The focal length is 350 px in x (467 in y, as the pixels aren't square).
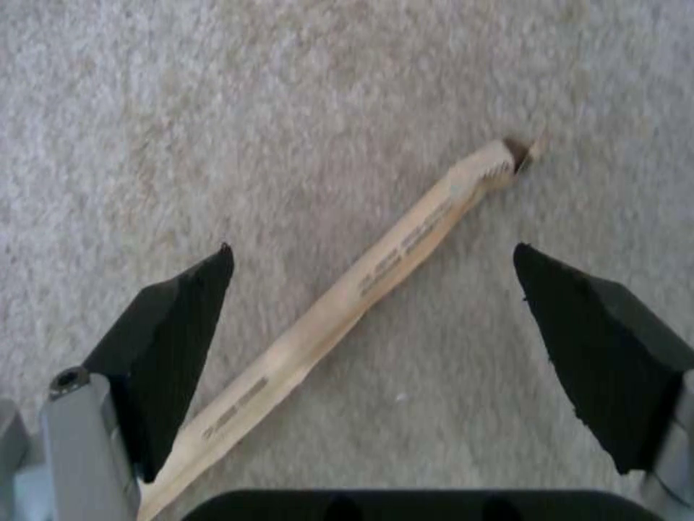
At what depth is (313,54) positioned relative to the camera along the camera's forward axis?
0.481 feet

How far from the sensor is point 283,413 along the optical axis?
142 mm

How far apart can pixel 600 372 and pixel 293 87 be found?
0.130 meters

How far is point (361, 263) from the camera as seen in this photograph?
13.4 centimetres

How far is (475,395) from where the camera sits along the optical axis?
0.124 metres

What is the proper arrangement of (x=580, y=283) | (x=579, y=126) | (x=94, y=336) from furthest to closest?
1. (x=94, y=336)
2. (x=579, y=126)
3. (x=580, y=283)

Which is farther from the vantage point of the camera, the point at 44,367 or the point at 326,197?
the point at 44,367

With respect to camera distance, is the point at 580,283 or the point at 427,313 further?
the point at 427,313

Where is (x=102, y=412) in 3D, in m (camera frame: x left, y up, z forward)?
(0.046, -0.021, 0.064)

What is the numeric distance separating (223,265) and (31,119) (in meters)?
0.155

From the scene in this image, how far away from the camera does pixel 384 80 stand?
13.9 centimetres

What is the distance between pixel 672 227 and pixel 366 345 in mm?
106

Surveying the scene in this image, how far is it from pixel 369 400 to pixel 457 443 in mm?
34

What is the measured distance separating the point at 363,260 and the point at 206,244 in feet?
0.236

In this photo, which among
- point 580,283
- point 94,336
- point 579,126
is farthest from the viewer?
point 94,336

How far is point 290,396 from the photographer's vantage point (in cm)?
14.1

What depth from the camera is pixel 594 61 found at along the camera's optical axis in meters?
0.121

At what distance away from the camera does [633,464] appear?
0.250ft

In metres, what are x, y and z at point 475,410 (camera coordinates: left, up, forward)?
(-0.045, -0.040, 0.124)

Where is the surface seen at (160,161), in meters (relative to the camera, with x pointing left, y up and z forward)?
(0.088, 0.034, 0.163)

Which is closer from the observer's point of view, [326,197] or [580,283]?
[580,283]

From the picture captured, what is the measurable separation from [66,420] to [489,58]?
0.146m

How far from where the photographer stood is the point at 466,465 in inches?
4.87
